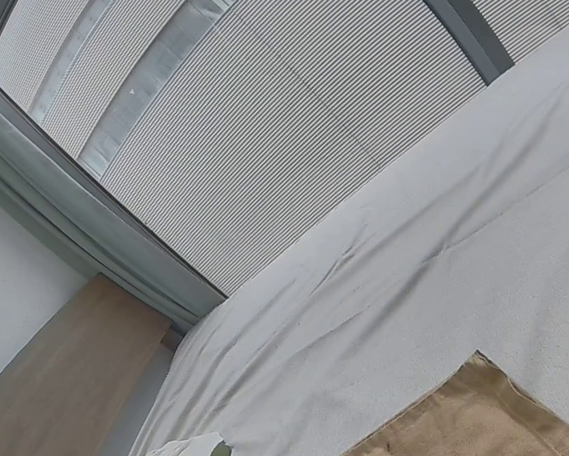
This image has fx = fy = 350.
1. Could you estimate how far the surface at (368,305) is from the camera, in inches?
22
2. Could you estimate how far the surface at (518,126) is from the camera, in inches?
24
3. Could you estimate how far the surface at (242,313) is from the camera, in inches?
43
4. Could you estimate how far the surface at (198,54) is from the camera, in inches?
48
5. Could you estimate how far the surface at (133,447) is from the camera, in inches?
38
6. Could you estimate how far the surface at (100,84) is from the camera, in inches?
52
